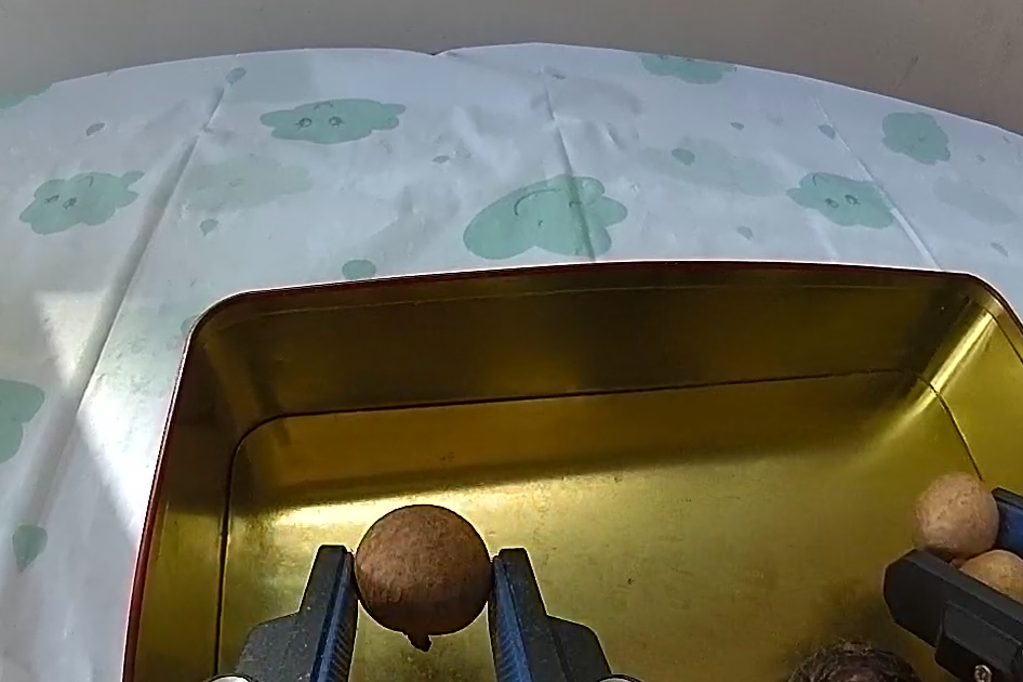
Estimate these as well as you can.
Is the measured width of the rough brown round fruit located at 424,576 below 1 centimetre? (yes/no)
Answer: No
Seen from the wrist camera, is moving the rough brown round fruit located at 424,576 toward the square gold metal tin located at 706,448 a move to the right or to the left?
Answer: right
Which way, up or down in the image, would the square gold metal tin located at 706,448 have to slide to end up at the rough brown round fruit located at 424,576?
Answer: down
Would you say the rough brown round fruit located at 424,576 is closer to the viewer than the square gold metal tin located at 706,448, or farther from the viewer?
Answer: closer
